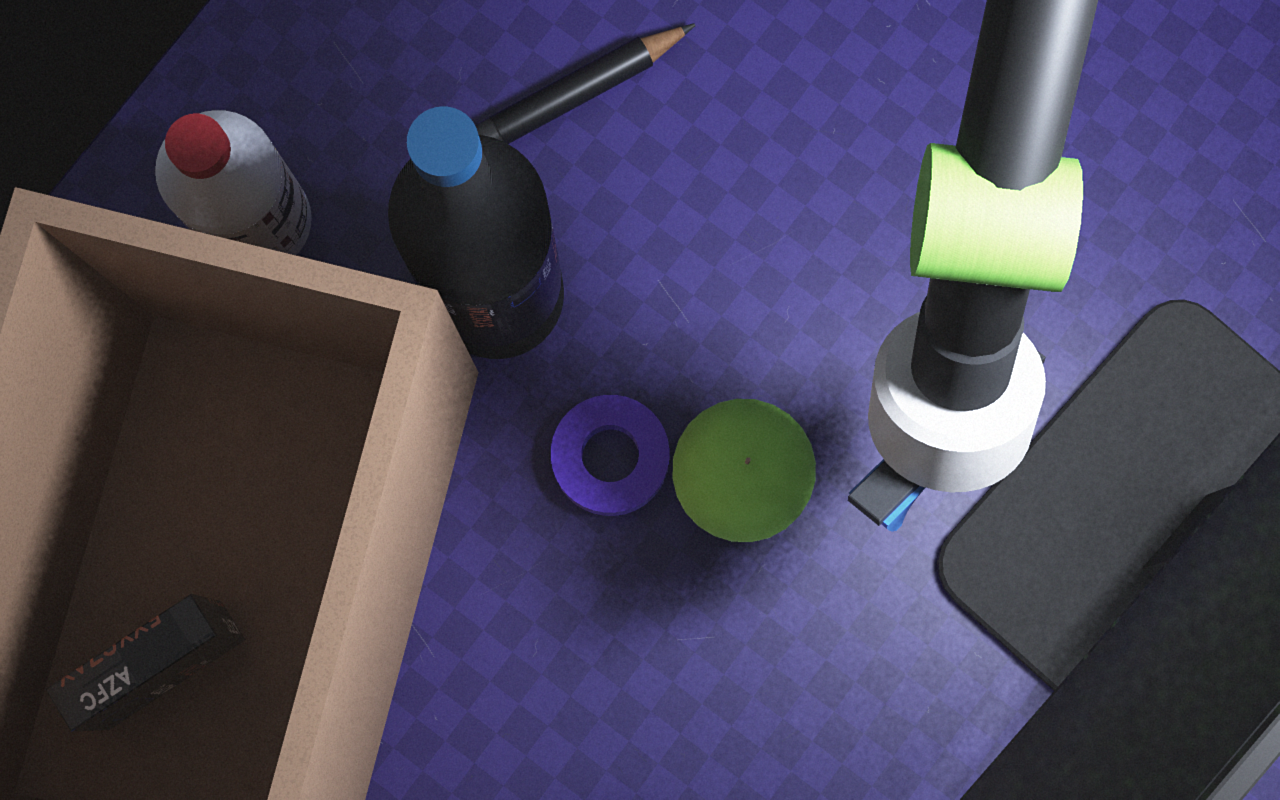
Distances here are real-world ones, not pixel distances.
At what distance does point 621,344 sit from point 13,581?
0.35 m

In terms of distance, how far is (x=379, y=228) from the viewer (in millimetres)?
1104

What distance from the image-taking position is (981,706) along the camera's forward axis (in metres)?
1.06

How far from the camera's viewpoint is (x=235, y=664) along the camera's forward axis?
1.06 metres

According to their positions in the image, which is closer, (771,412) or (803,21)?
(771,412)

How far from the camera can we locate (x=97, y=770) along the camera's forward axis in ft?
3.46

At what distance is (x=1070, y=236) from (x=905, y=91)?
16.54 inches

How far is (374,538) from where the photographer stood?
0.87 metres

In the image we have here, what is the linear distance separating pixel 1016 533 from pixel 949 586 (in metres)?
0.05

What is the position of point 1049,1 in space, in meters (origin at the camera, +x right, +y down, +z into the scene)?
(0.146, -0.142, 0.688)

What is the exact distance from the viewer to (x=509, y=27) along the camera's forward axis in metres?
1.12

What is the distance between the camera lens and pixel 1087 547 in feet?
3.49

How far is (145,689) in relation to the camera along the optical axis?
100.8cm

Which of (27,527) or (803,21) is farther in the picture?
(803,21)

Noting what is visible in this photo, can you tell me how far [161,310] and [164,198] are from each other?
89 mm

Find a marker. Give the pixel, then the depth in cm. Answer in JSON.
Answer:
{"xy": [579, 86], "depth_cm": 109.8}

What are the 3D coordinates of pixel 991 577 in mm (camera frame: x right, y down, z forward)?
(194, 98, 1062)

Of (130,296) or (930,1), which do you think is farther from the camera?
(930,1)
